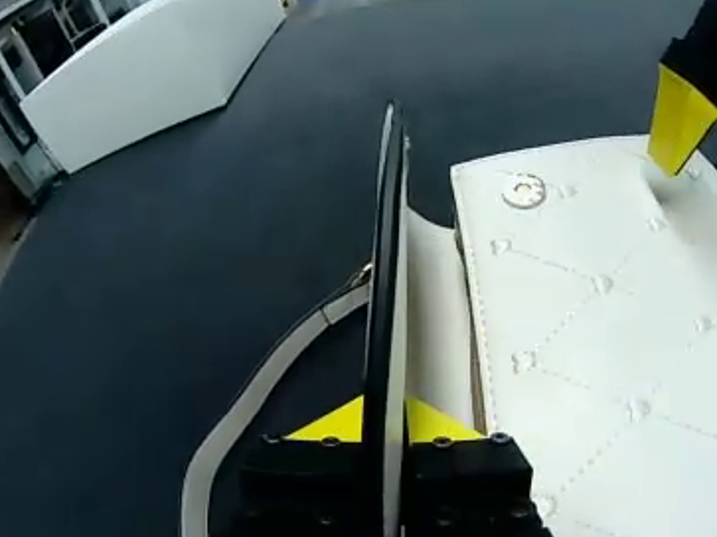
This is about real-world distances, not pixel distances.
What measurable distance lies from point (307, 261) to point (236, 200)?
0.109 metres

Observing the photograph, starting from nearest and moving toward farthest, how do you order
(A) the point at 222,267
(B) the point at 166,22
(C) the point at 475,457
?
(C) the point at 475,457 < (A) the point at 222,267 < (B) the point at 166,22

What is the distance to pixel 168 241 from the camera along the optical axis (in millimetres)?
324

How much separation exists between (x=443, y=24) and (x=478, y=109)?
23.4 cm

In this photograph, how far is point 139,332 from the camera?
0.873 feet

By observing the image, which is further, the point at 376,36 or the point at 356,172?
the point at 376,36

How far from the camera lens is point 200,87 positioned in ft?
1.460

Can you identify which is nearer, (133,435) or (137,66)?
(133,435)

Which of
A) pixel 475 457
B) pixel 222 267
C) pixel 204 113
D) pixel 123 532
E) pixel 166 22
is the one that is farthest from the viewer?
pixel 204 113

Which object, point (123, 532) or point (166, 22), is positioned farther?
point (166, 22)

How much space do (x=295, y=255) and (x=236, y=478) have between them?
0.466ft

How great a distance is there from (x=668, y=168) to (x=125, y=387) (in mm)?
336

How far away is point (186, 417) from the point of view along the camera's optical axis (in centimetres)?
21.2

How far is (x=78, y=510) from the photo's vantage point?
0.609 ft

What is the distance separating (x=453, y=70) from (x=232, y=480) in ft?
1.273

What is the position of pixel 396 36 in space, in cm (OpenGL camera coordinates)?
(4.4, 29.4, -47.1)

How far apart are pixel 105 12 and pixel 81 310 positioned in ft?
14.081

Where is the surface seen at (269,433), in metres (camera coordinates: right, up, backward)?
(-0.045, -0.082, -0.194)

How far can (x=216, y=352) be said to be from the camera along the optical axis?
236 mm

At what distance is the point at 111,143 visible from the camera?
19.50 inches

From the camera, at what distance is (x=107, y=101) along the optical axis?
0.448 metres

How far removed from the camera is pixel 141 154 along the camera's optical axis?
469mm

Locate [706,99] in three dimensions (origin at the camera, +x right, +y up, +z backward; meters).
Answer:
(0.139, 0.067, -0.115)
